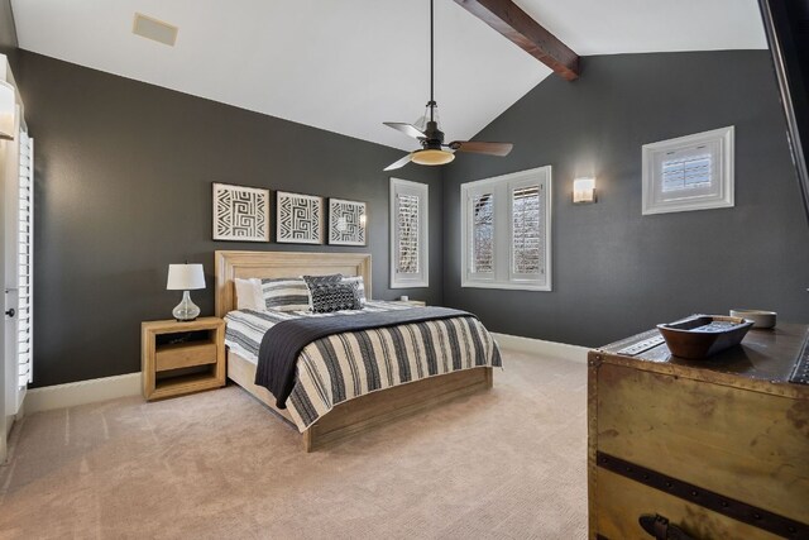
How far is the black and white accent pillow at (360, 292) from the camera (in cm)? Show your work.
Edges: (343, 277), (364, 305)
True size ≈ 39.9 cm
Apparent size = √((364 − 343)² + (305 − 277)²) = 35 px
Focal length ≈ 400 px
Depth = focal length × true size / apparent size = 400 × 39.9 / 35 = 456.0 cm
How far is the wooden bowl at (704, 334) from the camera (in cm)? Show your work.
Edges: (666, 345), (752, 322)
True size ≈ 24.8 cm
Apparent size = √((752 − 666)² + (345 − 322)²) = 89 px
Depth = focal length × true size / apparent size = 400 × 24.8 / 89 = 111.5 cm
